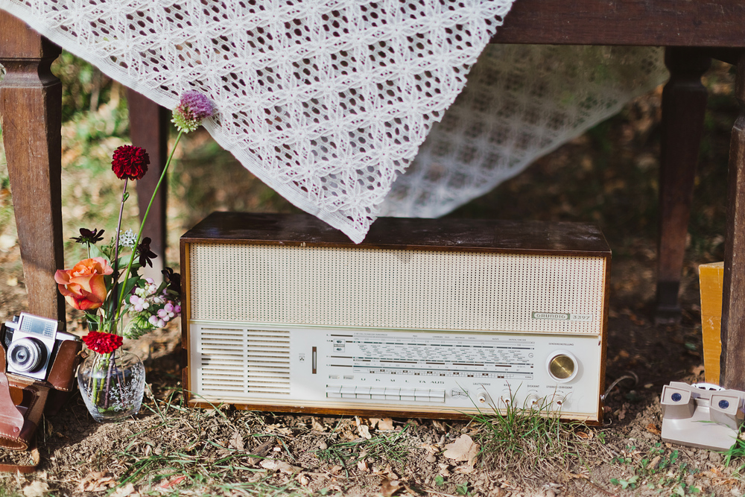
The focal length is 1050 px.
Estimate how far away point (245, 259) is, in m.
1.382
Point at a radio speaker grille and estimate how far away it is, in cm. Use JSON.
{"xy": [397, 290], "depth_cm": 137.5}
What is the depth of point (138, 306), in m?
1.416
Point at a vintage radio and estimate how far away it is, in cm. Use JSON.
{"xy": [395, 317], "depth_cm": 138.1}
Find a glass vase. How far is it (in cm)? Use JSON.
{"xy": [112, 384], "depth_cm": 141.0}
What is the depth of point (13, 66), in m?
1.347
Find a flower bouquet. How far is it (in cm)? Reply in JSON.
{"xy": [124, 287], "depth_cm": 137.9}
